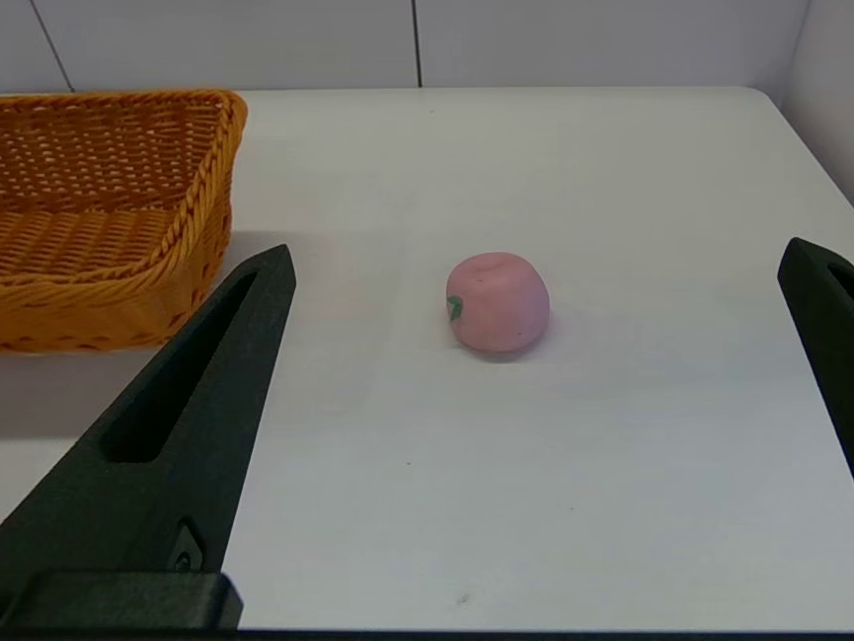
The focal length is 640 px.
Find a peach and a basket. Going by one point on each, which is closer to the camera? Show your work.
Peach: pixel (497, 303), depth ≈ 37.0 cm
Basket: pixel (41, 227), depth ≈ 48.5 cm
Compare the depths: 37.0 < 48.5
Closer: peach
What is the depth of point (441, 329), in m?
0.424
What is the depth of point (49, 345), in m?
0.369
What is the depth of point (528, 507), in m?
0.319
